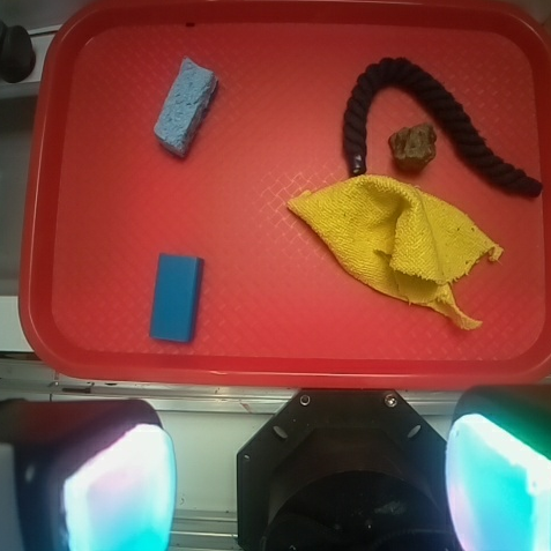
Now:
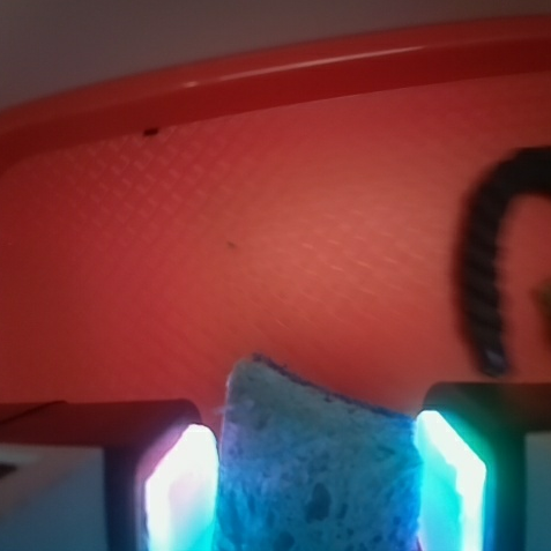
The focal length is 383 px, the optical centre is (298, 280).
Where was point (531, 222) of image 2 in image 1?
[389, 98]
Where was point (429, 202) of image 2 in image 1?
[333, 80]
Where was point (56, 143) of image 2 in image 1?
[134, 23]
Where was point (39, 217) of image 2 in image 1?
[117, 60]
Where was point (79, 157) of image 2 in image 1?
[146, 32]
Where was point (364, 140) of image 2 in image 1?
[304, 44]
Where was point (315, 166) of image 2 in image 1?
[275, 53]
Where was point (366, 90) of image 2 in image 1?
[310, 19]
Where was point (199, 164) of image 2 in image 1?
[212, 44]
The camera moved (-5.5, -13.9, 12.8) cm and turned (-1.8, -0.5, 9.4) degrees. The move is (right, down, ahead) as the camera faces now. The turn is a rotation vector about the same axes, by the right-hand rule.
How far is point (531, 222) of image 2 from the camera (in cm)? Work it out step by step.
Same point in image 1: (389, 98)
Lens distortion: too large to triangulate
Estimated depth ~ 16.7 cm
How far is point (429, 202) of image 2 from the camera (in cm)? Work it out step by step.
Same point in image 1: (333, 80)
Lens distortion: small
Without the rotation = (333, 80) rotated by (1.8, 0.5, -9.4) degrees = (302, 61)
Parallax in y = 61 - 202 = -141 px
Pixels from centre = 61 - 280 = -219 px
Depth = (focal length * move down - pixels from centre * move ahead) / parallax = (383 * (-13.9) - (-219) * 12.8) / (-141) = (-5323.7 - (-2803.2)) / (-141) = -2520.5 / (-141) = 17.9 cm
